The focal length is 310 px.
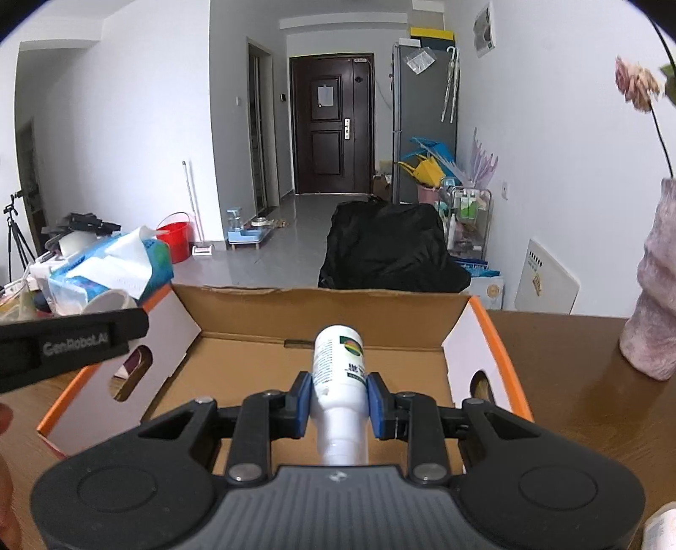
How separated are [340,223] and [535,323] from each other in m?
1.049

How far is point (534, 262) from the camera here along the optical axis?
112.2cm

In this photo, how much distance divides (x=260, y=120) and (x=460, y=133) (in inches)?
92.27

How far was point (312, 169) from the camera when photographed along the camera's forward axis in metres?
4.315

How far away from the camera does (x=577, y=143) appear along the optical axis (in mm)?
729

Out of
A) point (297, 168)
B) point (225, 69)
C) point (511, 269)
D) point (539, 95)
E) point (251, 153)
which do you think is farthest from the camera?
point (297, 168)

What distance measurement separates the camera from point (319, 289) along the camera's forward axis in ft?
1.008

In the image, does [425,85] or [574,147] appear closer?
[574,147]

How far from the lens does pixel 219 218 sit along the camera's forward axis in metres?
2.521

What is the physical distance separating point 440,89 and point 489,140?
1008 millimetres

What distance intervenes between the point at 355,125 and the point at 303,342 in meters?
4.414

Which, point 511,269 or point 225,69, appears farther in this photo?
point 225,69

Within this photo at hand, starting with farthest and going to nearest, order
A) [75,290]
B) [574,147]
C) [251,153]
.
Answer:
[251,153] → [574,147] → [75,290]

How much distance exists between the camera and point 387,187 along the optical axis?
3777mm

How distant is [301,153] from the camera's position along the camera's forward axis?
4.206 m

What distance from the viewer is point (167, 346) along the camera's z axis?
0.298 meters

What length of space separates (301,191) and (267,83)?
5.813 feet

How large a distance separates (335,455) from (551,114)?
4.554 feet

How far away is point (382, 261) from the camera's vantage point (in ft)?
4.445

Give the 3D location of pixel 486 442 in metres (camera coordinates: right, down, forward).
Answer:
(0.035, 0.033, 0.064)

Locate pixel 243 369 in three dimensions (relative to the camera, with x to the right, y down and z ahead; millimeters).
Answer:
(-99, 66, 313)

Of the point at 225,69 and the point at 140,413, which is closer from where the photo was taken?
the point at 140,413

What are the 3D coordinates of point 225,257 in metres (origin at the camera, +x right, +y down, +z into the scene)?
(-0.975, -0.407, 2.555)
